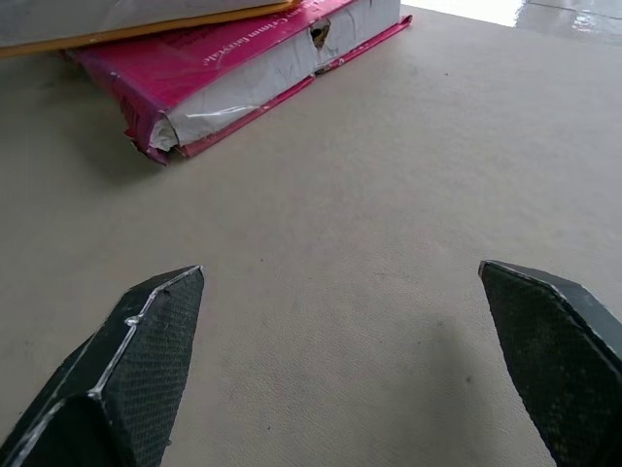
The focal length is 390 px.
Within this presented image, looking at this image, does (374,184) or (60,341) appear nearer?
(60,341)

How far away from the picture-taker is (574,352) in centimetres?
6.4

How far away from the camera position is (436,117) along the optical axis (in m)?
0.173

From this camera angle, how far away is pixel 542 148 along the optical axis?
0.503 feet

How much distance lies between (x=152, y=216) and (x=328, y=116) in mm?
92

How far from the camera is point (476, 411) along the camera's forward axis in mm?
95

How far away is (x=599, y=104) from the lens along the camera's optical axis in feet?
0.549

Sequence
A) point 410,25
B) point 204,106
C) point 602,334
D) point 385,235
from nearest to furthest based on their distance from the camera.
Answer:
point 602,334 < point 385,235 < point 204,106 < point 410,25

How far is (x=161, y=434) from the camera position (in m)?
0.072

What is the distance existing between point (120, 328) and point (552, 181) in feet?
0.494

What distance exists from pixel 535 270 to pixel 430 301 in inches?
1.47

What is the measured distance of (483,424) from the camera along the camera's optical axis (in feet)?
0.304

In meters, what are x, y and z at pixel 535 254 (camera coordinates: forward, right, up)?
(0.123, 0.074, -0.007)

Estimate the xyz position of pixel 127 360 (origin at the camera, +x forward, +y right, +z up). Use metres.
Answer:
(0.062, -0.029, -0.021)

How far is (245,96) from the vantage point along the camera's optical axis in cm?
17.6

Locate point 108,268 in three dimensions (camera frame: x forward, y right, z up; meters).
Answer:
(0.136, -0.070, -0.012)

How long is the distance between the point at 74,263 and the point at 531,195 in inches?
6.62

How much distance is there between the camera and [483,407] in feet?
0.313

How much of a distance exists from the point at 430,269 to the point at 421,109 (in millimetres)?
89

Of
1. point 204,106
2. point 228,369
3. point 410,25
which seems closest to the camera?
point 228,369

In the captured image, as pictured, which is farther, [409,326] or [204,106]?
[204,106]

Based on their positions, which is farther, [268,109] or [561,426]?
[268,109]

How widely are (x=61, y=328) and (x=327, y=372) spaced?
0.281 ft
